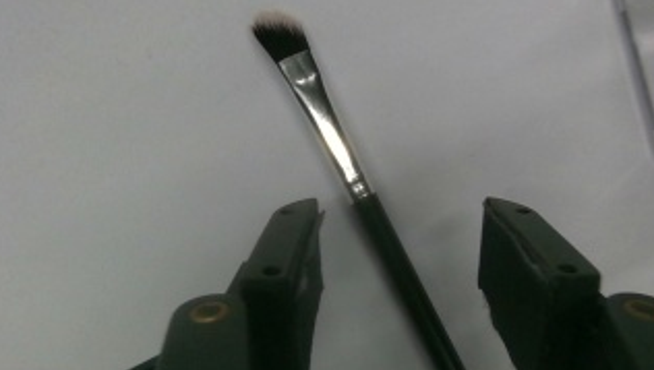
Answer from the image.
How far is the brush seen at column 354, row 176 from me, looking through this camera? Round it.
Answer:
The depth is 12 cm.
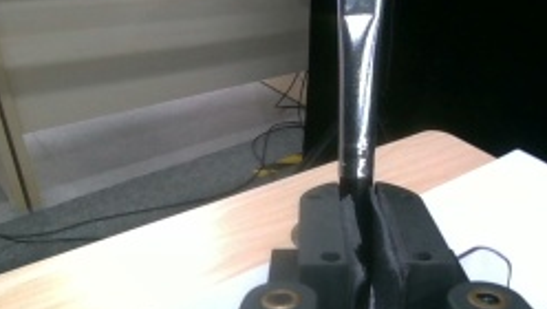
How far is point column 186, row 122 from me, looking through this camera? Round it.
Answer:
The depth is 196 cm.
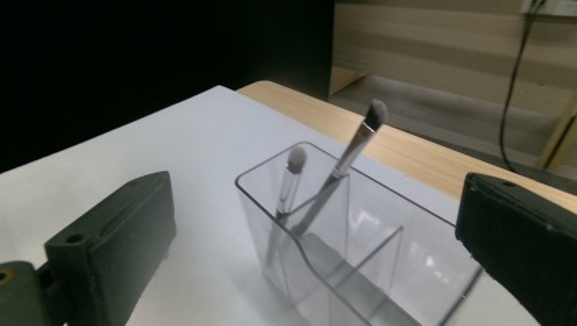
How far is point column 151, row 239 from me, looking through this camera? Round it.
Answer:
The depth is 8 cm.
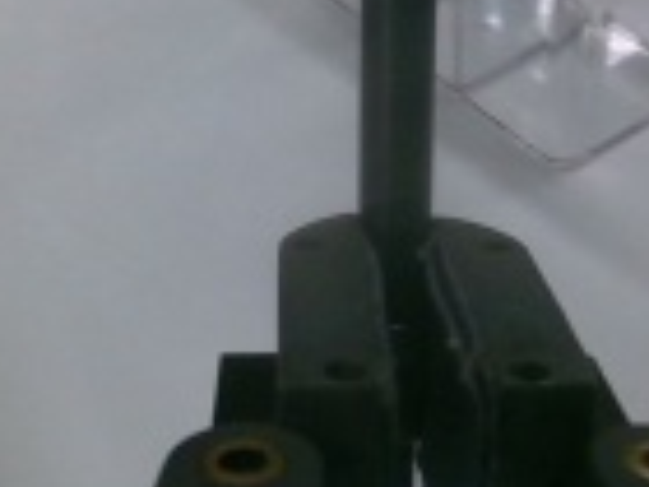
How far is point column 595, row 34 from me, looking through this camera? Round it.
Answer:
The depth is 24 cm.
